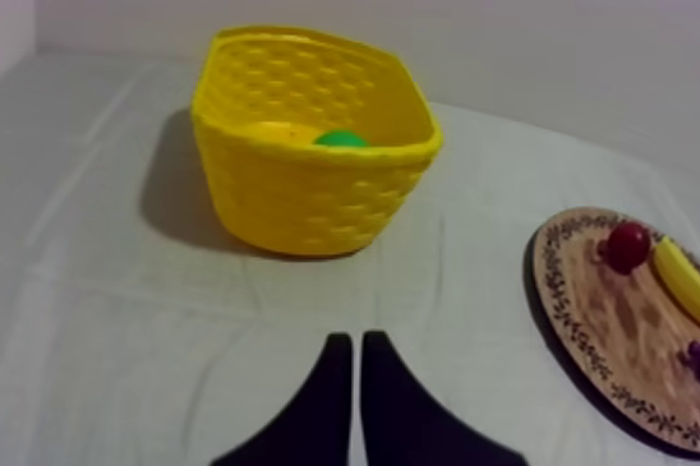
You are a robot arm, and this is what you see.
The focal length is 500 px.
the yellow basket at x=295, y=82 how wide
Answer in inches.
6.7 inches
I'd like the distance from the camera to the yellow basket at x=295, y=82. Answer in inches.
20.2 inches
